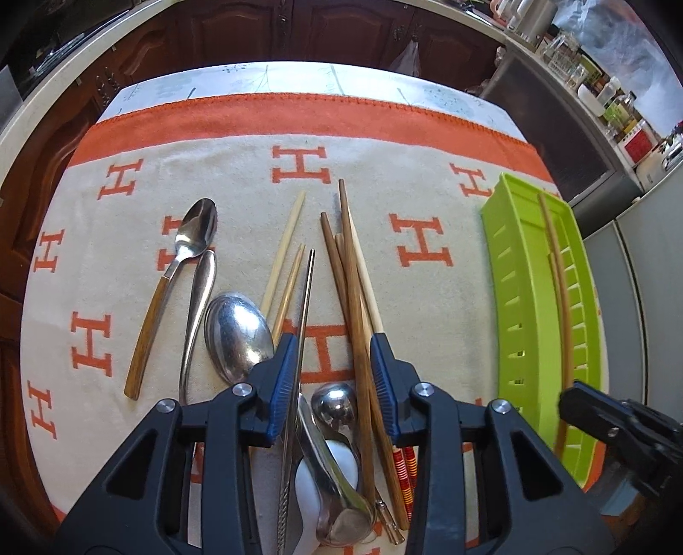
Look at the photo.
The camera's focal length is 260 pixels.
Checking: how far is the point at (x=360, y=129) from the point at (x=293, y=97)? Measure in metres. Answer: 0.084 metres
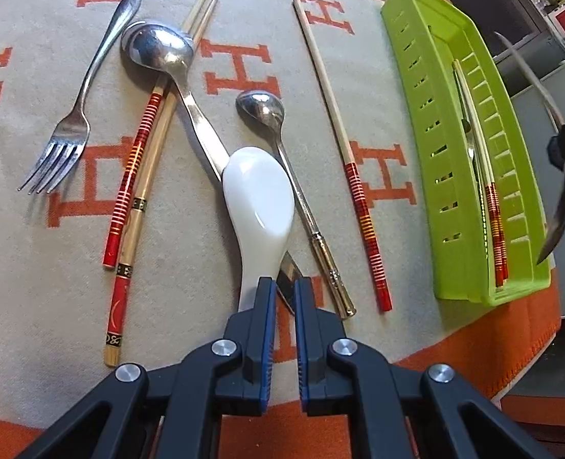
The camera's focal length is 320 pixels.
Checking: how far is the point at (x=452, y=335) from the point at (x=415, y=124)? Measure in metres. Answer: 0.162 metres
